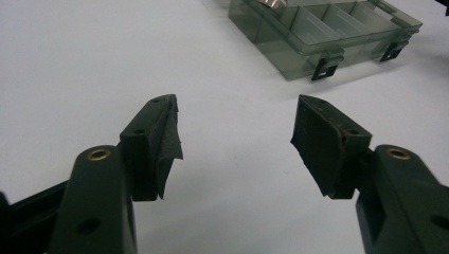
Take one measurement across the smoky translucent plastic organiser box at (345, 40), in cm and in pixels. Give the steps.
Physical size ≈ 18.2 cm
Opposite edges: (251, 40), (408, 40)
Size in pixels = 408 − 251 = 157 px
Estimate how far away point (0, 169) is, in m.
0.129
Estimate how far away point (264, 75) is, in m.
0.226
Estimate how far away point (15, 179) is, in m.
0.128
